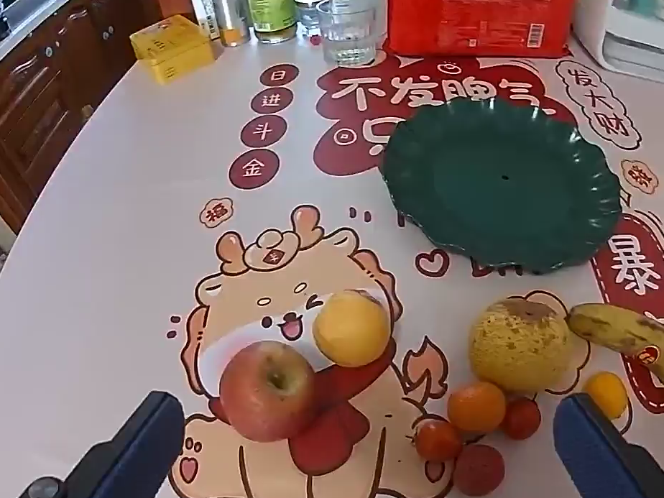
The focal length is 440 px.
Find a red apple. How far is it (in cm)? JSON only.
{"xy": [268, 379], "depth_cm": 26.0}
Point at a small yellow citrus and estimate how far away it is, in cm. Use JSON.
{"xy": [608, 392], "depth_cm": 26.9}
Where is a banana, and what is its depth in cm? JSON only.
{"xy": [624, 330], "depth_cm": 29.3}
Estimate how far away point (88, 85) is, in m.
1.406
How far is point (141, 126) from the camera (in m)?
0.520
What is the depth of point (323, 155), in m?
0.457
